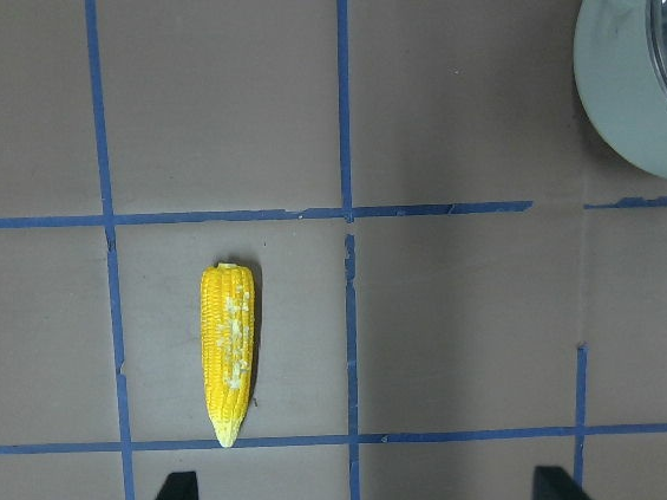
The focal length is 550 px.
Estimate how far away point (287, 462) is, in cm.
57.7
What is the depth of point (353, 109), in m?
0.527
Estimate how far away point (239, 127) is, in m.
0.529
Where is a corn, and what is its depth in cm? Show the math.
Location: (227, 289)
Endpoints: (227, 264), (227, 446)
Size in the image = 446 - 264 = 182 px
Physical size ≈ 18.0 cm
Depth = focal length × physical size / size in the image = 550 × 18.0 / 182 = 54.4 cm
